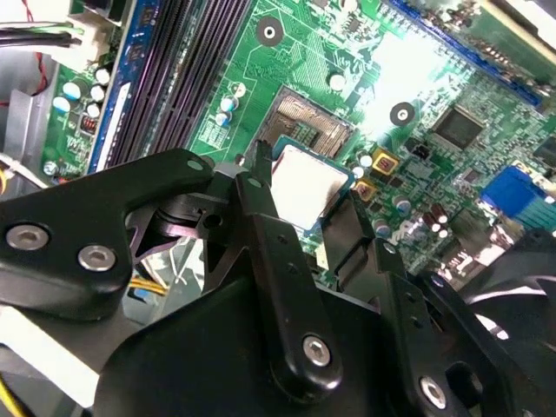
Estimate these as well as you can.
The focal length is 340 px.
How far does the spot at <541, 108> lie from the point of view of this shot, in centimetres? -> about 16.6 cm
Checking: how far is the spot at <240, 120> from my camera right now, in centimetres? -> about 17.4 cm
If you measured from the camera, how much farther would the spot at <16, 100> be than the spot at <433, 279>, in centimetres? -> about 5.6 cm
camera to the spot at <246, 281> distance pls
In centimetres, please. -> about 8.0 cm
